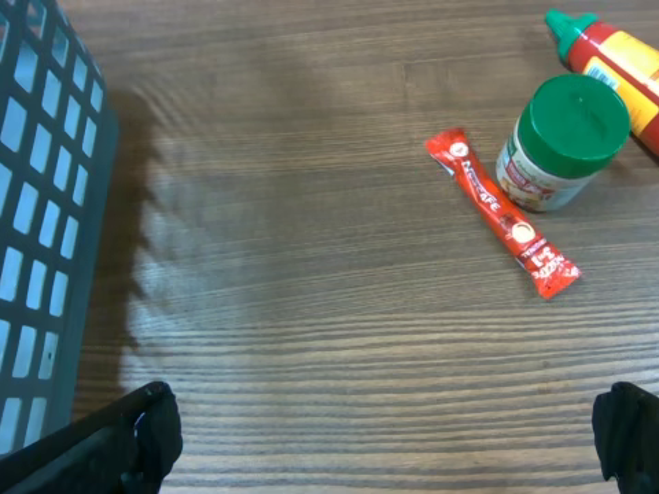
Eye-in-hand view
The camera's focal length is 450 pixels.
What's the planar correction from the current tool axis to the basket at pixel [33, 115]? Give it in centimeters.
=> You'd move 19.7 centimeters left and 3.1 centimeters up.
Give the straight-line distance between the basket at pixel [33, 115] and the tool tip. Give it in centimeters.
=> Approximately 26.7 centimeters.
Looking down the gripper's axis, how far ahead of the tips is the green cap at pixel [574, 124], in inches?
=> Still 8.6 inches.
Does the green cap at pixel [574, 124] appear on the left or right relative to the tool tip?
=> Hmm, right.
